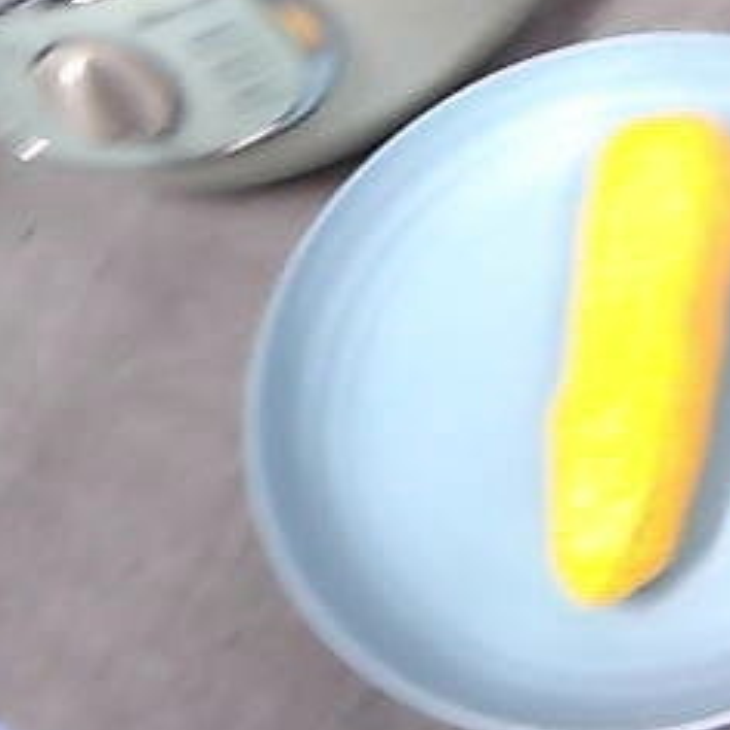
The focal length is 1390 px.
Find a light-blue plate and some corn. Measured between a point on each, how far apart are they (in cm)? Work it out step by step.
Light-blue plate: at (406, 357), depth ~ 40.0 cm
Corn: at (669, 202), depth ~ 35.1 cm
Difference across the image ~ 7.9 cm
Depth difference = 40.0 - 35.1 = 4.9 cm
Distance = sqrt(difference across the image**2 + depth difference**2) = sqrt(7.9**2 + 4.9**2) = 9.3 cm
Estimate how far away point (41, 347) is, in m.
0.468
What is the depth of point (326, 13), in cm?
38.9
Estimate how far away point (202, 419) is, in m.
0.425
